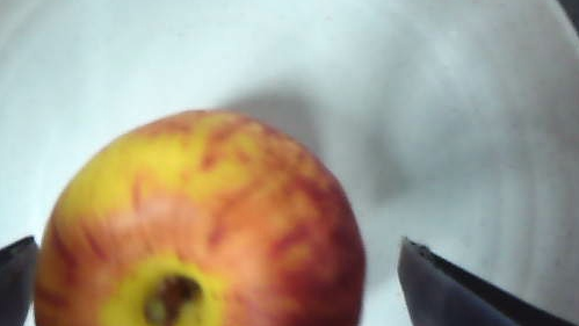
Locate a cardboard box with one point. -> I can't spot any cardboard box.
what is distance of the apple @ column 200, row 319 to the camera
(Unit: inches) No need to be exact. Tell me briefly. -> 4 in from the camera.
